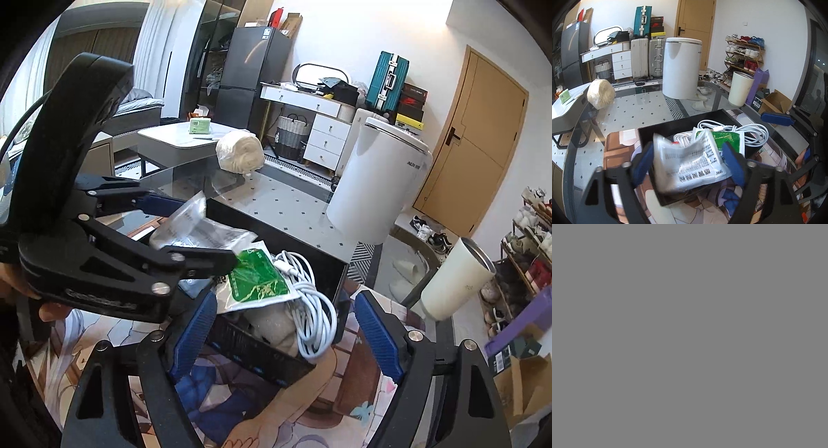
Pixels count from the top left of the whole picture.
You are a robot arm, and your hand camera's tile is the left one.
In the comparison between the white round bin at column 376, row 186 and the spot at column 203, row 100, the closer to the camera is the white round bin at column 376, row 186.
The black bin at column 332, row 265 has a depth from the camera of 21.1cm.
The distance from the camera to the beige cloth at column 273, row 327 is 14.9cm.
